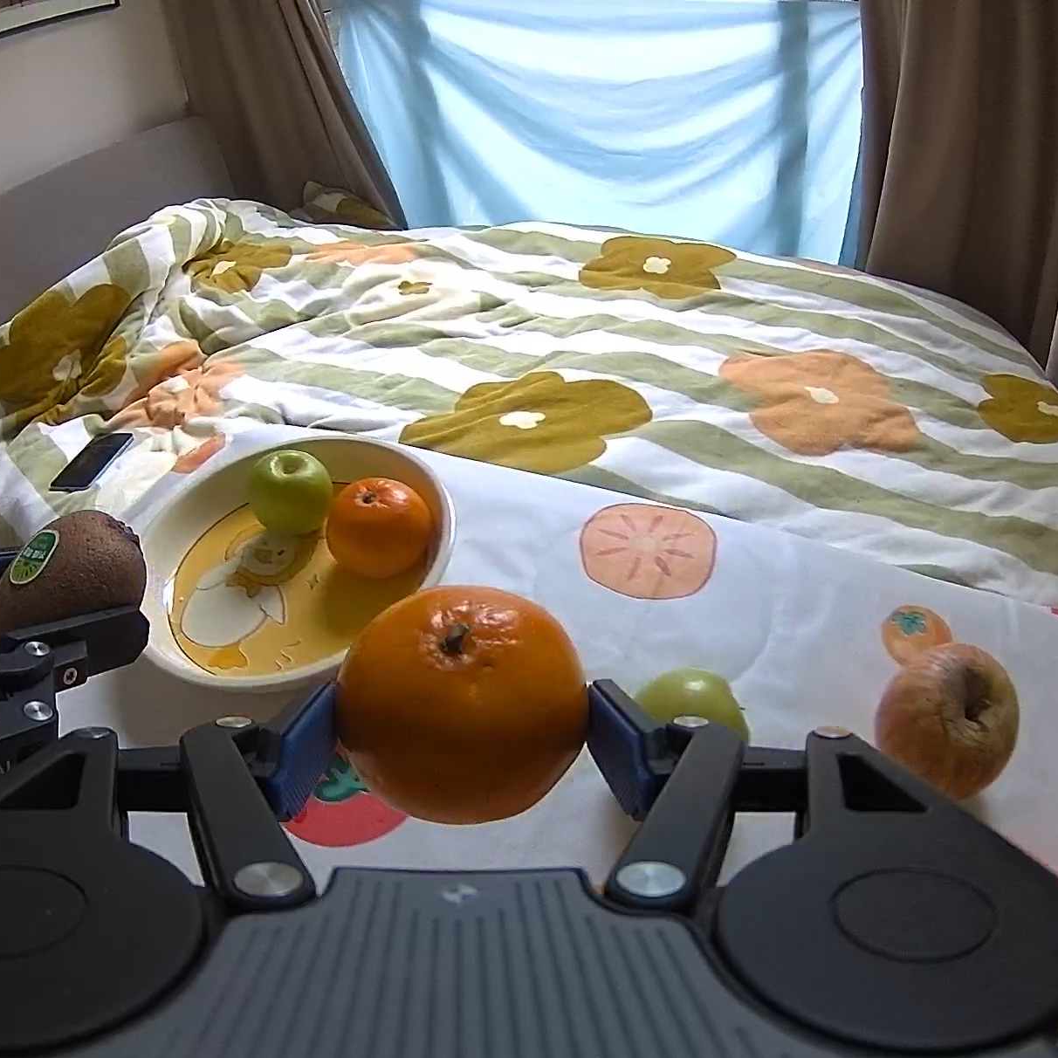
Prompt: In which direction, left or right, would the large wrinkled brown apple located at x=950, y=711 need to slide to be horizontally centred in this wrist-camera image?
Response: left

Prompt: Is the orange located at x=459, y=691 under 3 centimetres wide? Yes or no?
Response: no

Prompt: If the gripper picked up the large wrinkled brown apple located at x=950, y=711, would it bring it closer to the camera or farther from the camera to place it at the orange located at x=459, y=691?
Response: closer

